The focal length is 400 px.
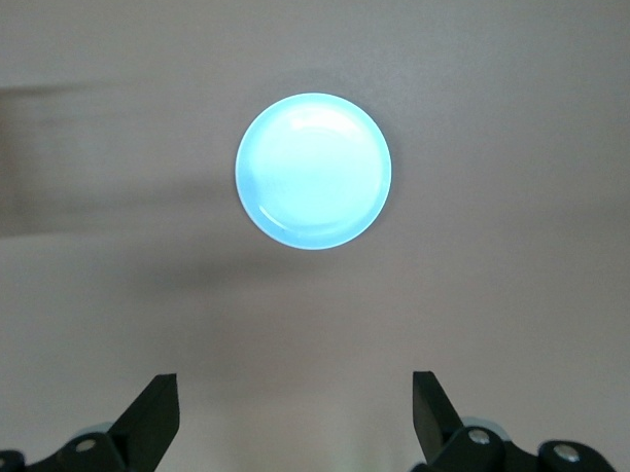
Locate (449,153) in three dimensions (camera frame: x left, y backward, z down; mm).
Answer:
(-165, -486, -101)

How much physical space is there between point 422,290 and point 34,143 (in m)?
0.517

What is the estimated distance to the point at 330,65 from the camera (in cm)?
46.0

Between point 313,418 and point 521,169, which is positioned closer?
point 521,169

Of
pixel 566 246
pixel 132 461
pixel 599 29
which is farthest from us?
pixel 566 246

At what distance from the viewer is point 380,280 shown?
528 millimetres

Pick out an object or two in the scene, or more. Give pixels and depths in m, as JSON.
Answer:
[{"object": "plate", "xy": [314, 172], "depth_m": 0.488}]

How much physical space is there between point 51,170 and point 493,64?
544 mm

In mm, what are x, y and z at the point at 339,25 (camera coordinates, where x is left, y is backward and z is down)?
(-28, -449, -240)

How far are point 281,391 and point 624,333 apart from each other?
1.622 feet

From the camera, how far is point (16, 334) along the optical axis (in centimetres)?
54.0

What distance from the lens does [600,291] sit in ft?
1.758

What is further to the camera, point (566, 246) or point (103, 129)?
point (566, 246)

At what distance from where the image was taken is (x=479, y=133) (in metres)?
0.480

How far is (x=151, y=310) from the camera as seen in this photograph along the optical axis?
21.02 inches

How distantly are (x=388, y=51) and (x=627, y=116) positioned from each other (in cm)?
30.6

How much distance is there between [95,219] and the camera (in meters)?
0.501

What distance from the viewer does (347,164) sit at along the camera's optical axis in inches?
19.09
